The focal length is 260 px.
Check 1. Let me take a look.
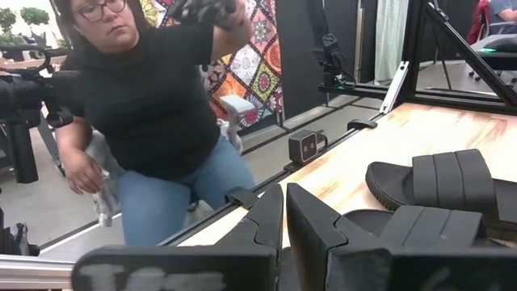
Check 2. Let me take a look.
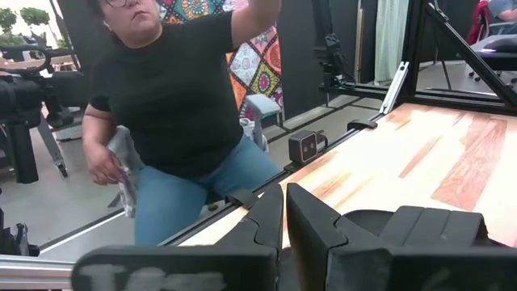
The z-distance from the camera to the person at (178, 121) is 591 mm.
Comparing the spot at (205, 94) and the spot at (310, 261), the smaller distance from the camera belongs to the spot at (310, 261).
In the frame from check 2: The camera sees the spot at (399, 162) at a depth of 435 mm.
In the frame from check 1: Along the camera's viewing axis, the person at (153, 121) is 576 mm out.
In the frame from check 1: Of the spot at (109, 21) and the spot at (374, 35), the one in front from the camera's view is the spot at (109, 21).
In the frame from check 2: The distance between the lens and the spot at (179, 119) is 590 mm.
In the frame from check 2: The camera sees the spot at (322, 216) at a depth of 74 mm.
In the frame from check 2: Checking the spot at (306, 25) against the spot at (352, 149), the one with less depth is the spot at (352, 149).
